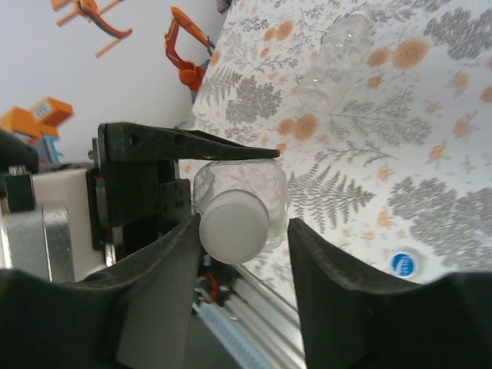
<question>You're trying to reach the blue cap at <405, 263>. Move left or right?</question>
<answer>Right</answer>
<question>Is the gripper going to be short of the blue cap at <405, 263> even after moving 1 inch in the direction it points?</question>
<answer>Yes</answer>
